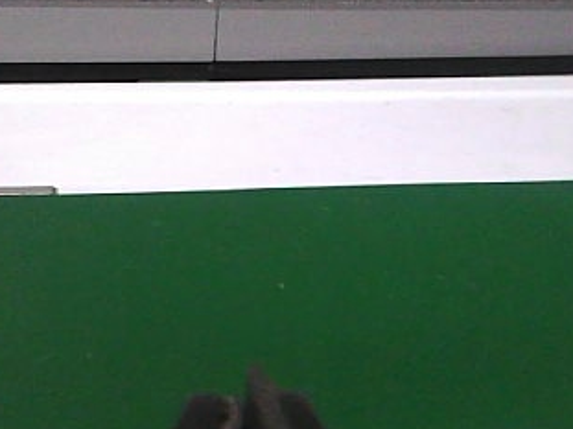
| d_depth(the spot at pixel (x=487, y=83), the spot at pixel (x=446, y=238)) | 0.198 m |
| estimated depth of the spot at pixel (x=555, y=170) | 0.533 m |
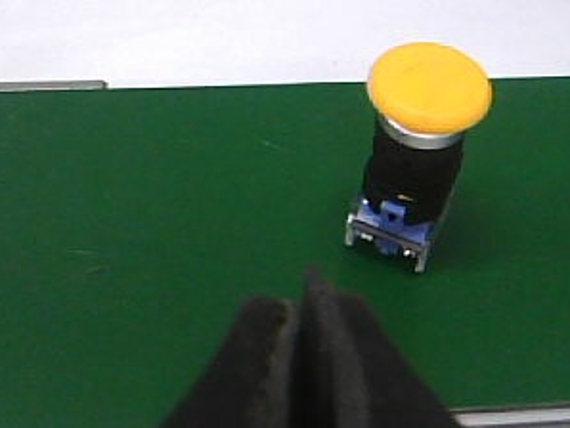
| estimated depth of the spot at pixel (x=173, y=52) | 0.497 m |
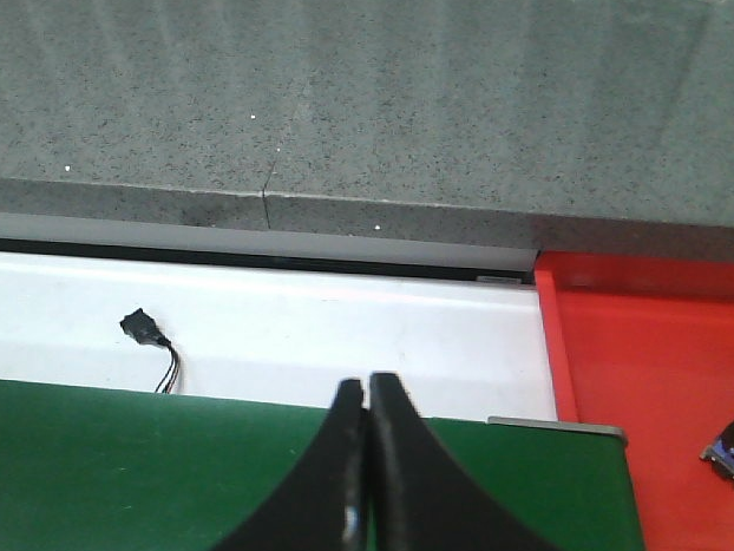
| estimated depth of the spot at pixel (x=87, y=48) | 0.627 m |
